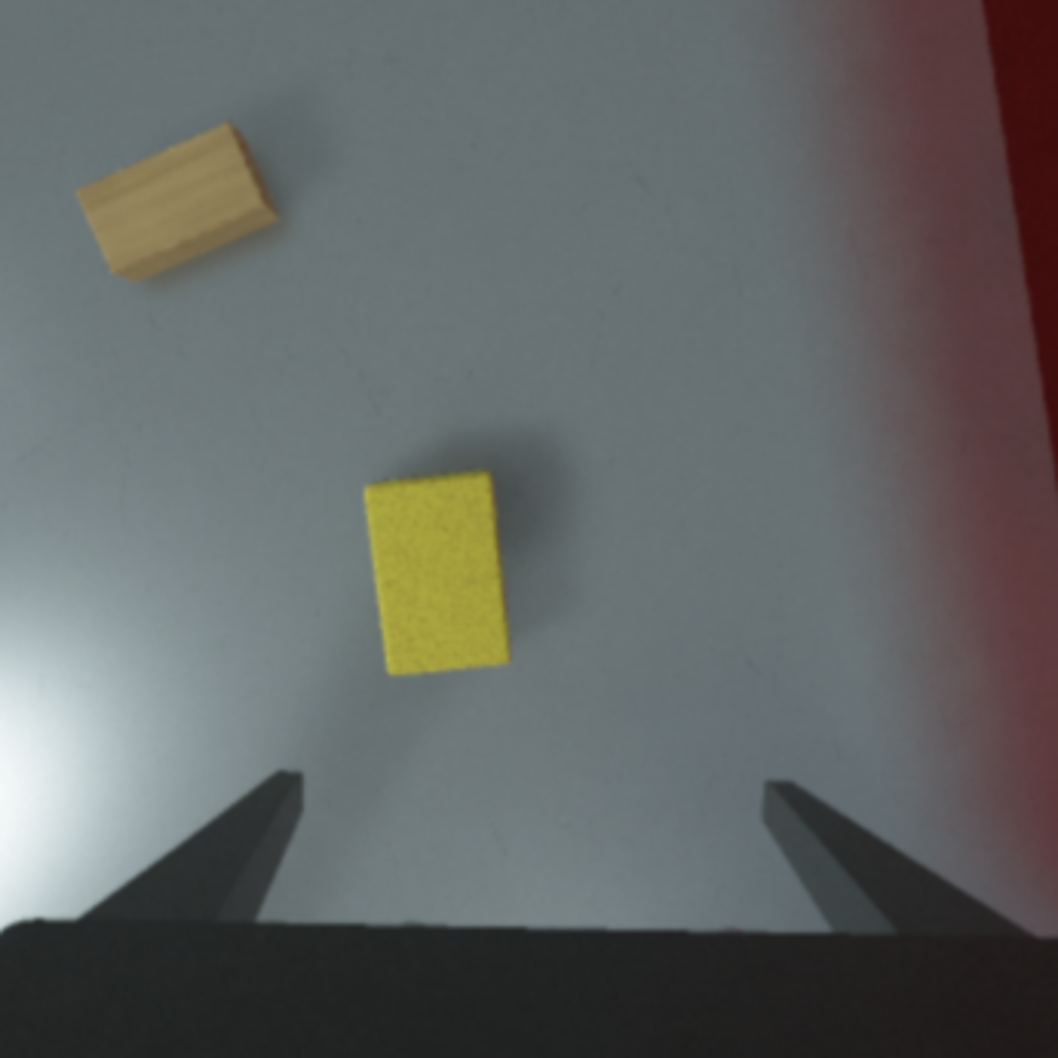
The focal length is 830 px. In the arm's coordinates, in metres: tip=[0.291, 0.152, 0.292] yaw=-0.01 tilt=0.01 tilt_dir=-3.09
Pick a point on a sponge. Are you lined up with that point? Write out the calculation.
Sponge: pixel (440, 571)
Going straight down, the gripper lands at: (506, 557)
Error right in the image ≈ -0.033 m
Error up in the image ≈ -0.003 m
Image right, in the arm's axes = (cos(yaw), sin(yaw)) = (cos(-0.01), sin(-0.01)) = (1.000, -0.010)
Image up, in the arm's axes = (-sin(yaw), cos(yaw)) = (0.010, 1.000)
Move = error right × image right + error up × image up = -0.033 × (1.000, -0.010) + (-0.003) × (0.010, 1.000) = (-0.033, -0.003) m
New position = tip + move = (0.291, 0.152) + (-0.033, -0.003) = (0.258, 0.149) m
Length of the move = √((-0.033)² + (-0.003)²) = 0.033 m
Lined up (within 0.02 m)? 0.033 ≥ 0.02, so no
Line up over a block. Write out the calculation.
Block: pixel (179, 203)
Going straight down, the gripper lands at: (506, 557)
Error right in the image ≈ -0.154 m
Error up in the image ≈ 0.165 m
Image right, in the arm's axes = (cos(yaw), sin(yaw)) = (cos(-0.01), sin(-0.01)) = (1.000, -0.010)
Image up, in the arm's axes = (-sin(yaw), cos(yaw)) = (0.010, 1.000)
Move = error right × image right + error up × image up = -0.154 × (1.000, -0.010) + 0.165 × (0.010, 1.000) = (-0.152, 0.167) m
New position = tip + move = (0.291, 0.152) + (-0.152, 0.167) = (0.139, 0.319) m
Length of the move = √((-0.152)² + 0.167²) = 0.226 m
Already lined up (within 0.02 m)? 0.226 ≥ 0.02, so no
